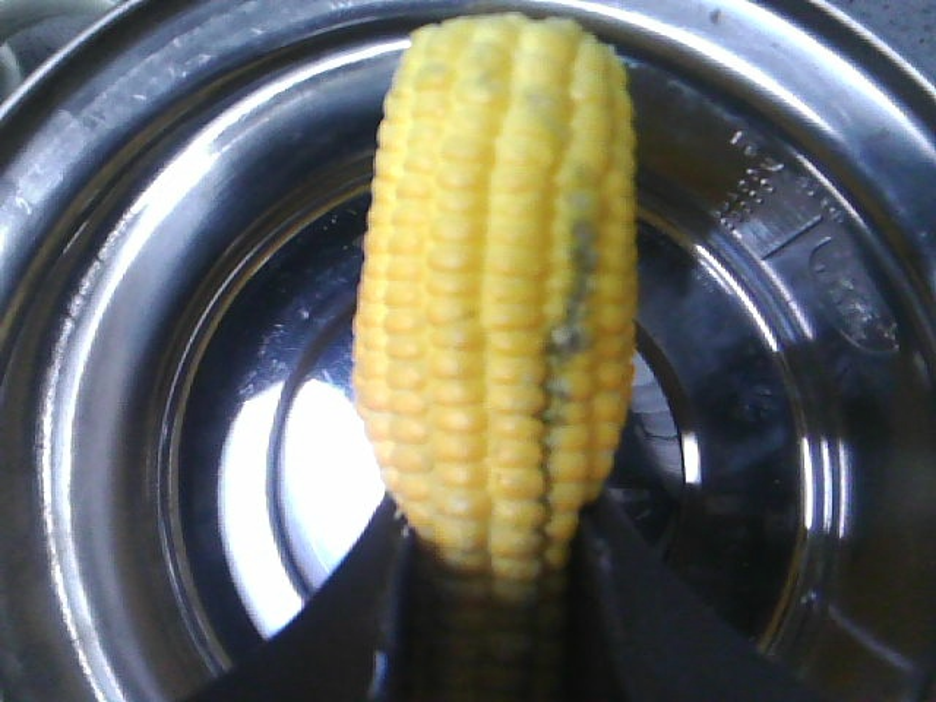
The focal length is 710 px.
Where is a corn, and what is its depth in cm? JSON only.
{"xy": [499, 296], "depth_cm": 9.2}
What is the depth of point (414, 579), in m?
0.09
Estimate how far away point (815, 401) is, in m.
0.17
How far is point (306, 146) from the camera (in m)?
0.17
